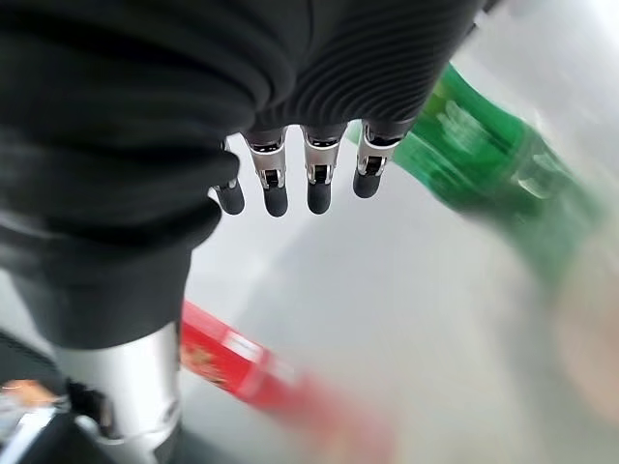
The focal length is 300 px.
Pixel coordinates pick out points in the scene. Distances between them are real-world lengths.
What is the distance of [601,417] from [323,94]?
17.1cm

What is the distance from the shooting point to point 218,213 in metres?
0.062

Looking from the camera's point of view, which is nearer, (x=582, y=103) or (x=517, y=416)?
(x=517, y=416)

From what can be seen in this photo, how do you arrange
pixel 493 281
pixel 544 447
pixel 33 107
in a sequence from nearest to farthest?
pixel 33 107 < pixel 544 447 < pixel 493 281

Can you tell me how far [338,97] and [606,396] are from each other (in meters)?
0.168

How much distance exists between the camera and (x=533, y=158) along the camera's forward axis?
0.658 ft

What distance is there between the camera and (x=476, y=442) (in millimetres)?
139

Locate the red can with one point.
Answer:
(251, 362)

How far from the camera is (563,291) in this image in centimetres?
15.9

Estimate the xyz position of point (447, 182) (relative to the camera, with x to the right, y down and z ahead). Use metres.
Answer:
(0.108, -0.046, 0.217)

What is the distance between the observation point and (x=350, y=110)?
0.083 meters

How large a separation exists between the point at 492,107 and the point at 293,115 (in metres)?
0.182

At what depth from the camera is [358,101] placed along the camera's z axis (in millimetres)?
80

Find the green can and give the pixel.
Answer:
(483,164)

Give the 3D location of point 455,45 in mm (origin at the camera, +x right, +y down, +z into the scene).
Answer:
(35, -45, 68)

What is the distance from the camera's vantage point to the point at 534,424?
13.2 centimetres

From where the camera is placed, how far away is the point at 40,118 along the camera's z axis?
36mm

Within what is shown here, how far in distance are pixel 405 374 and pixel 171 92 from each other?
0.602 ft

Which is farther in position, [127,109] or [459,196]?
[459,196]
